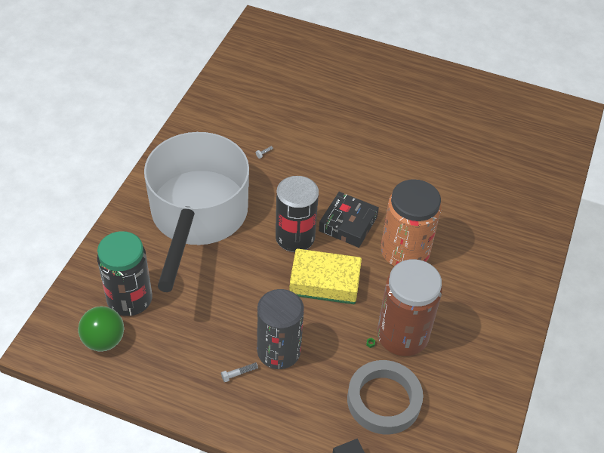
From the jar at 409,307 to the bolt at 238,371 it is twenty-seven centimetres.
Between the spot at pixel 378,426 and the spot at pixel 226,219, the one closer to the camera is the spot at pixel 378,426.
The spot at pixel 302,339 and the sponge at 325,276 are eleven centimetres apart.
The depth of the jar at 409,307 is one hundred twenty-seven centimetres.
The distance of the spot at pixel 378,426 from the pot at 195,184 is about fifty-five centimetres.
